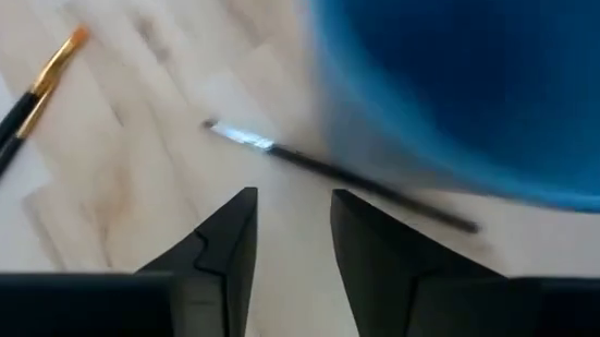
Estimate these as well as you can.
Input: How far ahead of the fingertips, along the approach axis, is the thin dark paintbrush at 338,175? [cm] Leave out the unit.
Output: 6.0
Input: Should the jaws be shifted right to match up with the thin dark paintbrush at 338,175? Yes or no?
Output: Yes.
